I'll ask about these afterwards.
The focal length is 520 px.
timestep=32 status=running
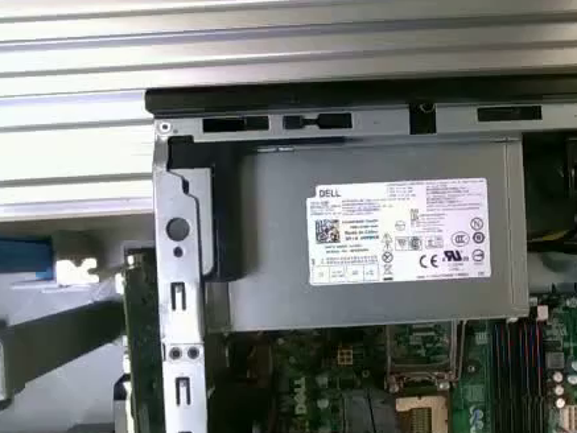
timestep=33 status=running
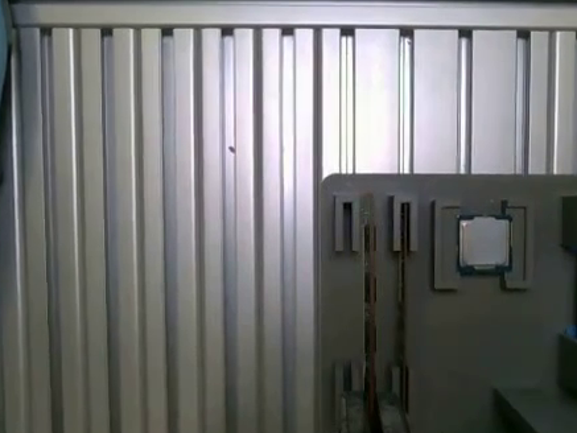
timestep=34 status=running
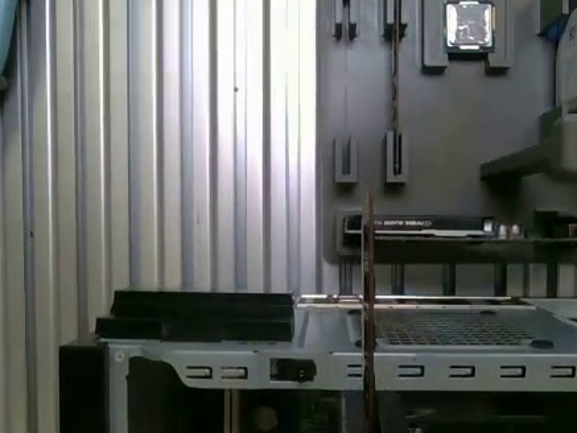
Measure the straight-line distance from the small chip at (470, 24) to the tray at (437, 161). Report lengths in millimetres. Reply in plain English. Looks like 99 mm.
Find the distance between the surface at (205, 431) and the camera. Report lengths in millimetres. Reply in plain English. Roughly 377 mm from the viewpoint.
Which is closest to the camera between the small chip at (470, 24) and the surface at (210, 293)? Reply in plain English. The surface at (210, 293) is closer.
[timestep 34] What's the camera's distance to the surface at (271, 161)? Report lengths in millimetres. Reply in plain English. Around 395 mm.
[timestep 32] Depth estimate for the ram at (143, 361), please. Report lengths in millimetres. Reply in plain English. Roughly 314 mm from the viewpoint.
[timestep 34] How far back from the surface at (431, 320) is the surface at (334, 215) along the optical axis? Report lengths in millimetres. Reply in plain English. The surface at (334, 215) is farther by 93 mm.
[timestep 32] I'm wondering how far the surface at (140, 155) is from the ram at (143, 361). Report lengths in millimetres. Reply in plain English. That's roughly 152 mm.
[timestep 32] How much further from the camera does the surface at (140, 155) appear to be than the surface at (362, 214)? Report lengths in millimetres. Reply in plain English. Looks like 169 mm.
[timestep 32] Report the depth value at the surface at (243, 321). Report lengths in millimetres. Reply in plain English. Around 223 mm.
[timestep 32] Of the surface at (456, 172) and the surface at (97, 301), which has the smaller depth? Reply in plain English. the surface at (456, 172)
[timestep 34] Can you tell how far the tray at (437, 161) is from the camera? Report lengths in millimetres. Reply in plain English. The camera is 378 mm from the tray at (437, 161).
